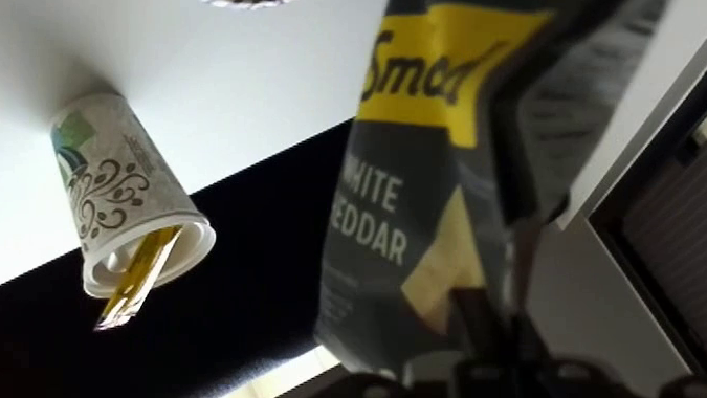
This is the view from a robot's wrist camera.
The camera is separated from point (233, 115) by 64.5 cm.
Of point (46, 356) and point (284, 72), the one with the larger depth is point (46, 356).
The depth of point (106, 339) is 113.1 cm.
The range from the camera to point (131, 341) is 113.1 cm.
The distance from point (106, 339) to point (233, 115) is 62.3 cm.
